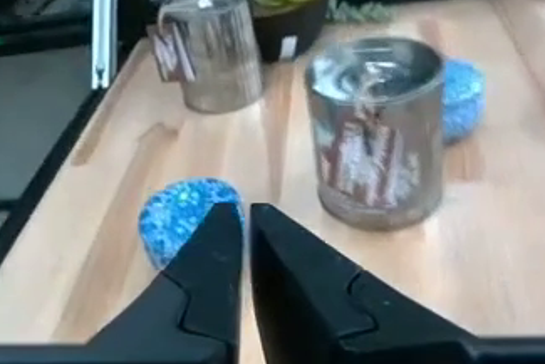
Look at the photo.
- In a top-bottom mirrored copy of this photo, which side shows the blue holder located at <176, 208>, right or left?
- left
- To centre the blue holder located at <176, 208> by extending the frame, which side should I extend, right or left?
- left
